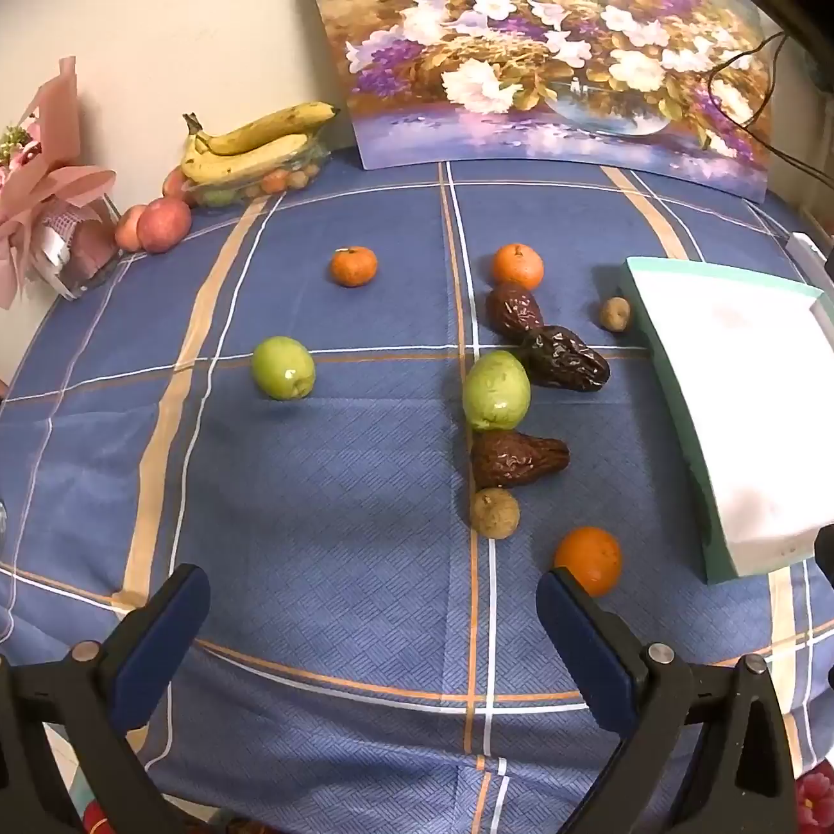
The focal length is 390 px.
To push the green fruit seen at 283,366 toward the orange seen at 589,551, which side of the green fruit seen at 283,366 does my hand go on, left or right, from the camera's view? left
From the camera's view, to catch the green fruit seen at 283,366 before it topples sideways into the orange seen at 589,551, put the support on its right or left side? right
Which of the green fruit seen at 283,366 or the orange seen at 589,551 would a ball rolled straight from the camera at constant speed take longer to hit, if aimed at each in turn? the green fruit
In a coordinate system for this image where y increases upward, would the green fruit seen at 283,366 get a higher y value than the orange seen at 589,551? yes
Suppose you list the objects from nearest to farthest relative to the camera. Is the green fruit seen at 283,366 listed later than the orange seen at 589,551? yes
